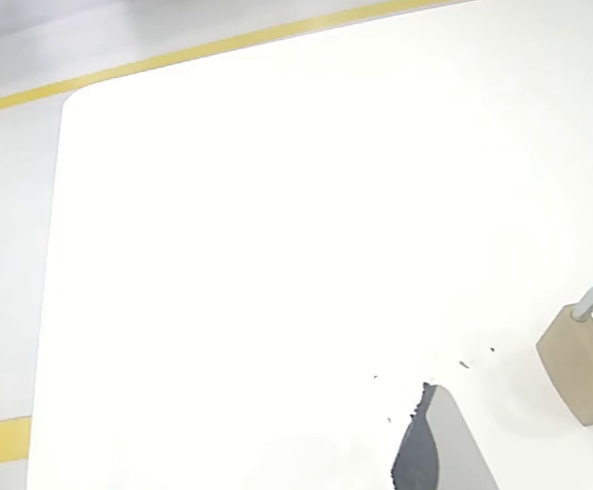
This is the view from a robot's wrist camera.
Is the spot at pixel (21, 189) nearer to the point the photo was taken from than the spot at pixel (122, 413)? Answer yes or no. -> No.
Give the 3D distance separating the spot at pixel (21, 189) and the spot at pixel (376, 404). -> 1639 mm.
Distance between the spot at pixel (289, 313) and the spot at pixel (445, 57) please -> 275 mm.
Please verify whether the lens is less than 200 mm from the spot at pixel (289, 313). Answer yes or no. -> No.
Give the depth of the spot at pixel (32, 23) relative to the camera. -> 2503 mm.
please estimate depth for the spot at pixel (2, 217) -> 1482 mm.
